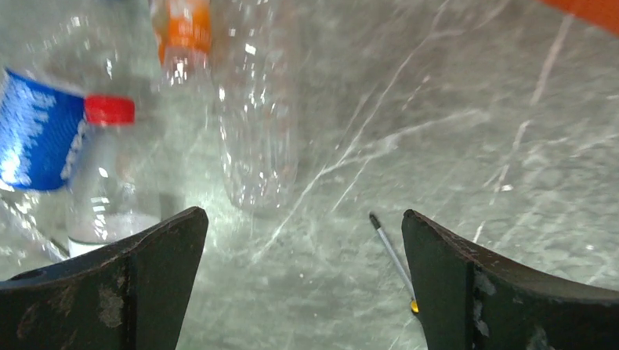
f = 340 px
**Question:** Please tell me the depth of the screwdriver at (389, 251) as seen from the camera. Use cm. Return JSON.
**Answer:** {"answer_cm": 31.6}

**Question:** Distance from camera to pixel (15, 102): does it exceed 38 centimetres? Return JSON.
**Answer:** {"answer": false}

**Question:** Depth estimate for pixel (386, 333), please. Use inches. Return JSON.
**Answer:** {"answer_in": 13.2}

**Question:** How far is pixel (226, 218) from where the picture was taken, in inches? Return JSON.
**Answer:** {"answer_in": 12.0}

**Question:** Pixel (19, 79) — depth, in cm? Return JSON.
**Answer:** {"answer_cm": 22.2}

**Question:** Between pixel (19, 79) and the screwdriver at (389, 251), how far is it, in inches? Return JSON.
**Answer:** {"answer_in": 12.2}

